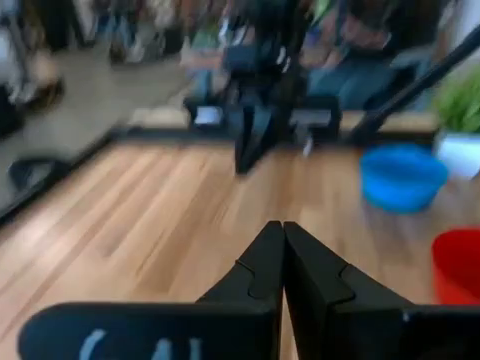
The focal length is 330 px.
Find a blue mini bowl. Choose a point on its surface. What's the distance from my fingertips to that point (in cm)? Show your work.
Where the fingertips would meet: at (287, 240), depth ≈ 11.0 cm
Blue mini bowl: at (405, 175), depth ≈ 50.0 cm
Forward = object depth - fingertip depth = 50.0 - 11.0 = 39.0 cm
Right of the fingertips ≈ 21.9 cm
Down from the fingertips ≈ -3.2 cm
Distance = sqrt(forward^2 + right^2 + down^2) = sqrt(39.0^2 + 21.9^2 + (-3.2)^2) = 44.8 cm
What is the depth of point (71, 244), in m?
0.424
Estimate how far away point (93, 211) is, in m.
0.485
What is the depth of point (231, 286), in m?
0.063
